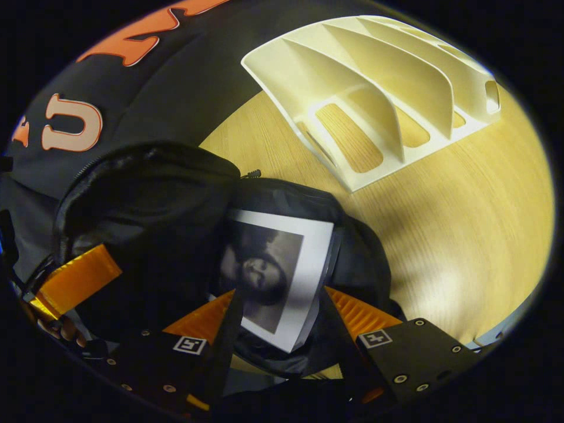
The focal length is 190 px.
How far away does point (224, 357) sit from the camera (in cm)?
6.0

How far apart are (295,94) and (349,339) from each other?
353 mm

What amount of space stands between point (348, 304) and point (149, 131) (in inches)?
24.94

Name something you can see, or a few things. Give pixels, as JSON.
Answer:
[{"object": "book", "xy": [279, 270]}, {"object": "bench", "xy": [458, 223]}, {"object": "schoolbag", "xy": [153, 235]}]

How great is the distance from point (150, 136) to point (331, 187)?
0.54m

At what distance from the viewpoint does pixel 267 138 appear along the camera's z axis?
36.0cm

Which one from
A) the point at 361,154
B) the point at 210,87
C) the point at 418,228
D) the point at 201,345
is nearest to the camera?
the point at 201,345

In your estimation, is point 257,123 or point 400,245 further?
point 257,123

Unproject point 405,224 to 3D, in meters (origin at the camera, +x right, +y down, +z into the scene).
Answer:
(0.136, 0.014, 0.177)

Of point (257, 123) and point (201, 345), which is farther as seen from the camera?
point (257, 123)

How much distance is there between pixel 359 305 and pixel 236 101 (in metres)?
0.59

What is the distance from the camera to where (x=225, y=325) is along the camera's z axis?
0.283 ft

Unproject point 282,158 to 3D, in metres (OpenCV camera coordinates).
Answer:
(0.002, -0.104, 0.316)

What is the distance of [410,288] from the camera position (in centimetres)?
15.1

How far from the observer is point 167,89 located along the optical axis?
0.32 metres

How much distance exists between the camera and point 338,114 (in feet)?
0.90

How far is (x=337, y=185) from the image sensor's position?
242 millimetres

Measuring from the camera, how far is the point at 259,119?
40.0 centimetres
